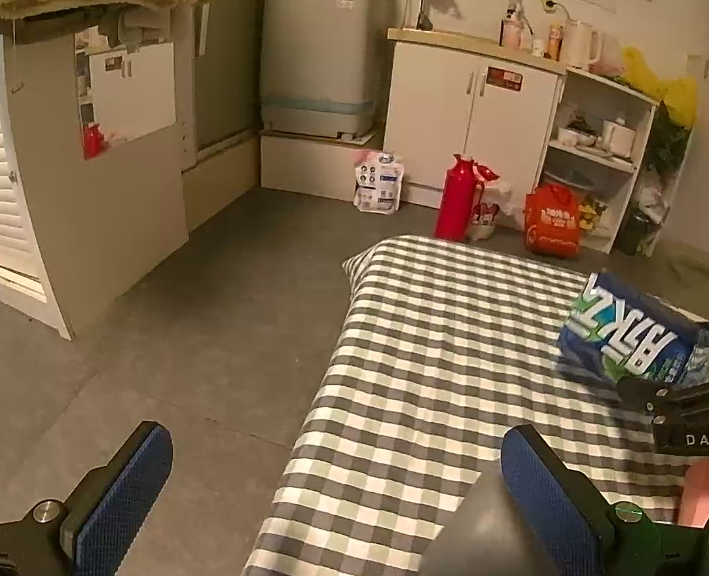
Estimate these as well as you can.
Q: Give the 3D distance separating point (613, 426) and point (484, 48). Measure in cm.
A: Approximately 161.7 cm.
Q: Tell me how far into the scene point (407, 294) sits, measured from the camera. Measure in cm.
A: Estimated at 33.6 cm.
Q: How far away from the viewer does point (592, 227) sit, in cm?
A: 170.2 cm from the camera.
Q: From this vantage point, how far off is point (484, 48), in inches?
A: 54.4 in, roughly.
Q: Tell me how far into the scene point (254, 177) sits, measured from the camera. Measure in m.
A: The depth is 1.843 m.
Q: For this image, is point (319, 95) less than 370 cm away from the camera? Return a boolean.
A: True
